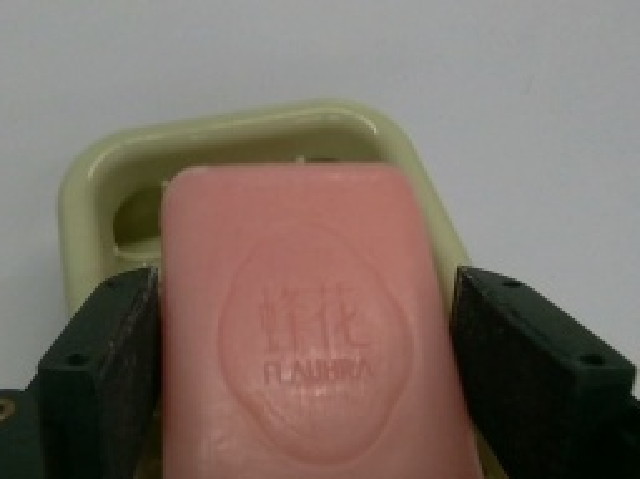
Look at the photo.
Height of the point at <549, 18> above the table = 0.0cm.
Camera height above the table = 13.5cm.
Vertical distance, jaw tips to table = 3.0cm.
